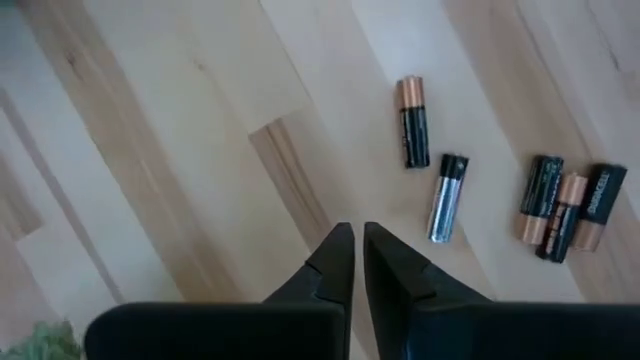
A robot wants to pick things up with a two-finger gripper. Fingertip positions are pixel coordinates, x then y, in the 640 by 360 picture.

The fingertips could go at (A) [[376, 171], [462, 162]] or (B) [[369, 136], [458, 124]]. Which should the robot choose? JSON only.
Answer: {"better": "B", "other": "blocked"}

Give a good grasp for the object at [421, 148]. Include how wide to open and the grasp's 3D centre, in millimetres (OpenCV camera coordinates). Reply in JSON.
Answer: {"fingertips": [[381, 126], [445, 119]], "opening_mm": 36, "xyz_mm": [50, -34, 181]}

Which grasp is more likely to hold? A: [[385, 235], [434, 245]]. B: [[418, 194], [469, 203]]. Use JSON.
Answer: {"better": "B", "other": "finger_hits_object"}

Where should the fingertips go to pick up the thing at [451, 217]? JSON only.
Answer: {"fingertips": [[412, 192], [476, 202]]}

